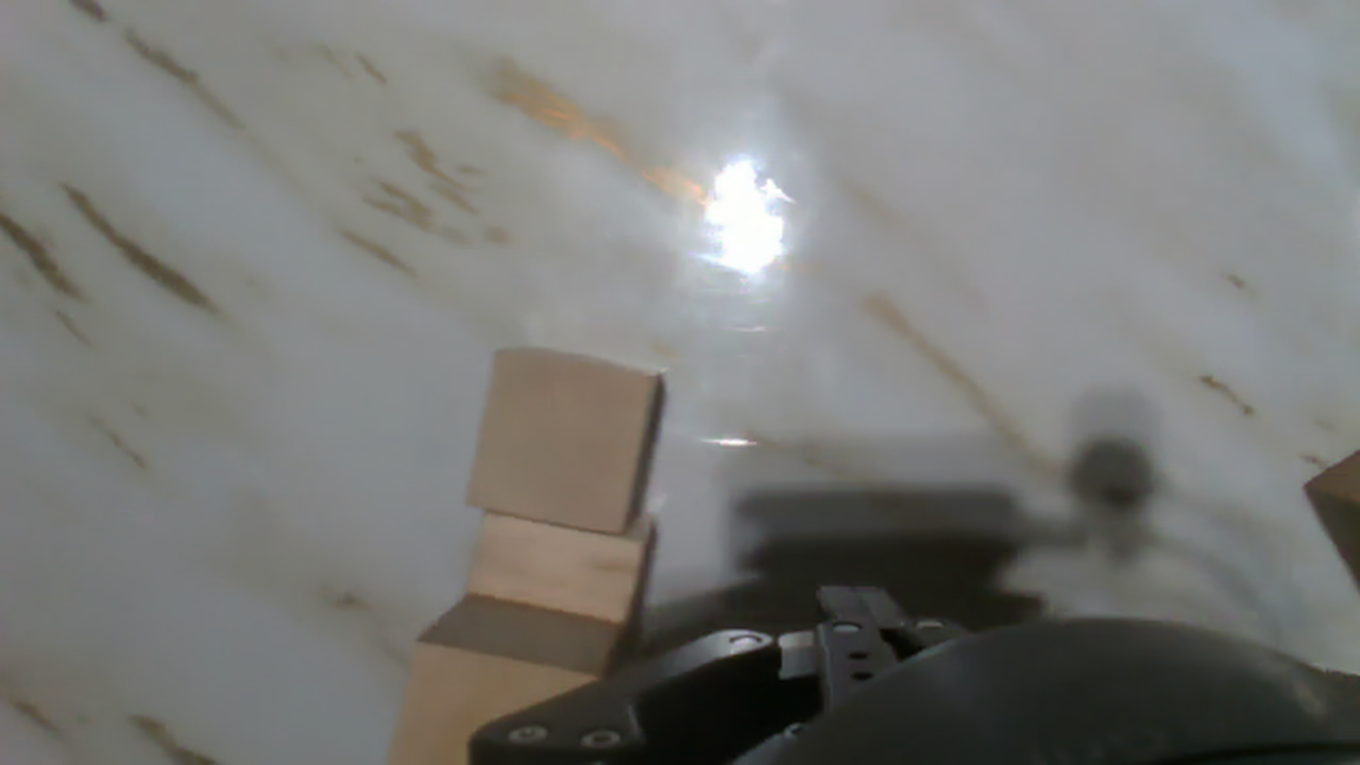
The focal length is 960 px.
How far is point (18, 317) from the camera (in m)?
0.346
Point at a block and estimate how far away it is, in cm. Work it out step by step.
Location: (574, 404)
Opposite edges: (484, 423), (648, 456)
Size in pixels = sqrt((648 - 484)**2 + (456 - 423)**2) = 167 px
True size ~ 5.0 cm
Distance from the camera = focal length * true size / size in pixels = 960 * 5.0 / 167 = 28.7 cm
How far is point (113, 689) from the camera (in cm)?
34.7
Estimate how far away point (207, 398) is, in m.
0.343
